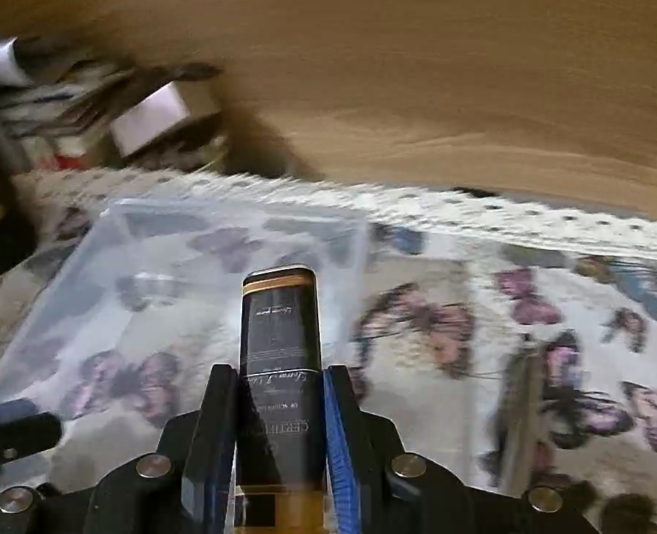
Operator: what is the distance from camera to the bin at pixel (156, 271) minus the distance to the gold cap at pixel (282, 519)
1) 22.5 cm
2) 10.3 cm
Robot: 1
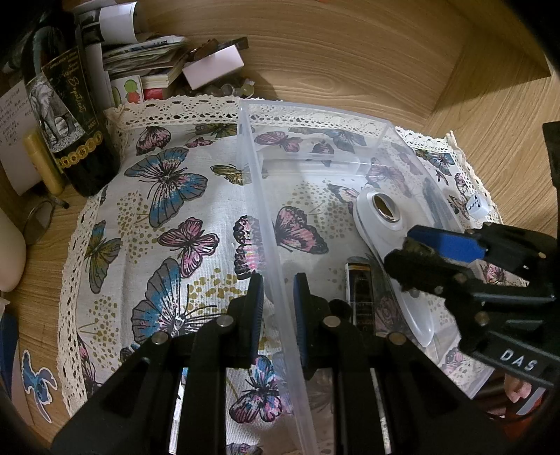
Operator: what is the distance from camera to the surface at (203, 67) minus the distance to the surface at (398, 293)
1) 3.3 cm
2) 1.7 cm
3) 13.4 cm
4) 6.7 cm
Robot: 1
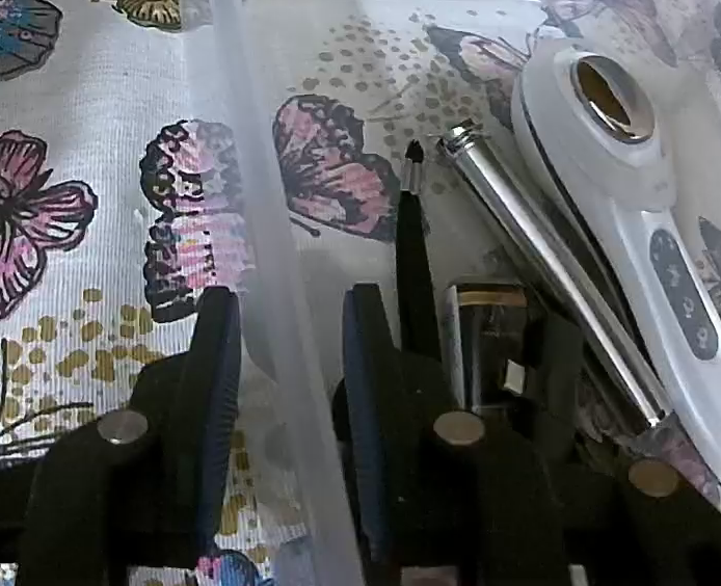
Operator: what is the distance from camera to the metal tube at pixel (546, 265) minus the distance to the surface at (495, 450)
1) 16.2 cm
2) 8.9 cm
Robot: 2
